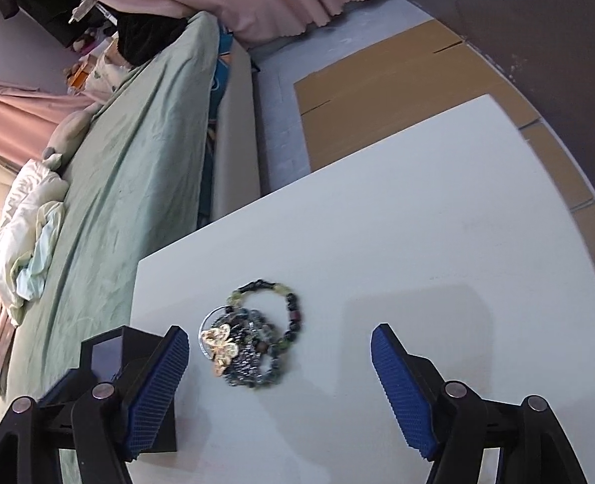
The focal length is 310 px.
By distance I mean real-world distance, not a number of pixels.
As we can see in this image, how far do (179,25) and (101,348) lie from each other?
53.36 inches

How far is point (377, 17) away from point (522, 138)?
4.534 ft

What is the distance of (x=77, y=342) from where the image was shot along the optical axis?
0.414 metres

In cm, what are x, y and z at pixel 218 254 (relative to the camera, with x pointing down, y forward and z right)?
(1.2, 30.3, -7.9)

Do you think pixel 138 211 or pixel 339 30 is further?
pixel 339 30

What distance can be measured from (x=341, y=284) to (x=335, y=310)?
0.064 feet

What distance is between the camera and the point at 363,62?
103.0cm

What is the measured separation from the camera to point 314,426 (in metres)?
0.181

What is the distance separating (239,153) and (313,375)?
734 mm

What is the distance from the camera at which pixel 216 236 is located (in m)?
0.315

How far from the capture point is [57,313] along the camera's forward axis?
533mm

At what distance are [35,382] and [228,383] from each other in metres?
0.698

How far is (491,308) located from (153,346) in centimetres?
28.1

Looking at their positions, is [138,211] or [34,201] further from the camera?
[34,201]

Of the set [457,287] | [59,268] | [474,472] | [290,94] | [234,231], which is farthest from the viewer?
[290,94]

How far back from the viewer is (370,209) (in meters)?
0.229

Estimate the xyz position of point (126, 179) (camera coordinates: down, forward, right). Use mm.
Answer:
(-135, 573, -360)

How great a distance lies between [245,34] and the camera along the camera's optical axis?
4.336 feet

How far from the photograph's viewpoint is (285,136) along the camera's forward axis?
1.084 meters

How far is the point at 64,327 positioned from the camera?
47.5 centimetres

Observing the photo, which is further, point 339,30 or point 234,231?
point 339,30

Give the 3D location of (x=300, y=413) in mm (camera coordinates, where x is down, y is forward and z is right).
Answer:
(119, 191, 4)

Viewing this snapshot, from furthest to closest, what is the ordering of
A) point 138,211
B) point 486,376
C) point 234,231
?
point 138,211 → point 234,231 → point 486,376
